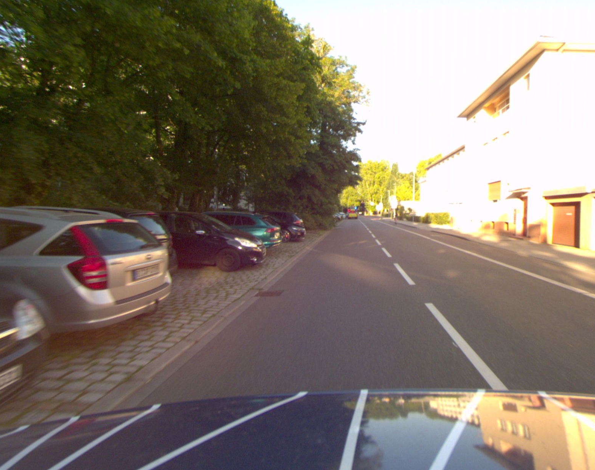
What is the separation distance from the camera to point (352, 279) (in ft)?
28.3

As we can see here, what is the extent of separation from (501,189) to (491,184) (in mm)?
1931

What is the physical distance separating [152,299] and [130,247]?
73cm

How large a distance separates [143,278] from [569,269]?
11890 mm

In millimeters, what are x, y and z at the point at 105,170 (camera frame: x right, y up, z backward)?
(-4328, 1539, -9103)

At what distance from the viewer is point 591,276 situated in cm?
878

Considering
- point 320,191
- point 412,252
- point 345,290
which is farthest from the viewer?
point 320,191

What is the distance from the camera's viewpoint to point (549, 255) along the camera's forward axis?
13.0m

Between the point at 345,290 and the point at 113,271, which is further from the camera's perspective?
the point at 345,290

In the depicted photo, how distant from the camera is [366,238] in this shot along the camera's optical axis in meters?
20.2

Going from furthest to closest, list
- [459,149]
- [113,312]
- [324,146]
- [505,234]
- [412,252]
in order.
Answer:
[459,149]
[324,146]
[505,234]
[412,252]
[113,312]

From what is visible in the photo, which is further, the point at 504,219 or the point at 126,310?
the point at 504,219

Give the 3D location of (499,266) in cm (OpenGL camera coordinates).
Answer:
(668, -108, -1039)

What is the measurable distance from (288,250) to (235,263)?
5.50m

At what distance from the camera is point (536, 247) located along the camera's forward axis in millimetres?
15891

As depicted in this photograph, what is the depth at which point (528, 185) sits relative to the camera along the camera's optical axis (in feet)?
56.8

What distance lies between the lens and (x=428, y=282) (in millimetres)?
7963

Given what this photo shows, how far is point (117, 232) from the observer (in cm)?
500

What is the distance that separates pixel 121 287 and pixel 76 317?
500 mm

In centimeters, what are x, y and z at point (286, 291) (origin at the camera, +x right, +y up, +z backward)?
(-15, -124, -795)

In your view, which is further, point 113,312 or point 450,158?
point 450,158

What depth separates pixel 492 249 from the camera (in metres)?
16.1

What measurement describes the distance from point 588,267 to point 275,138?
1189 centimetres
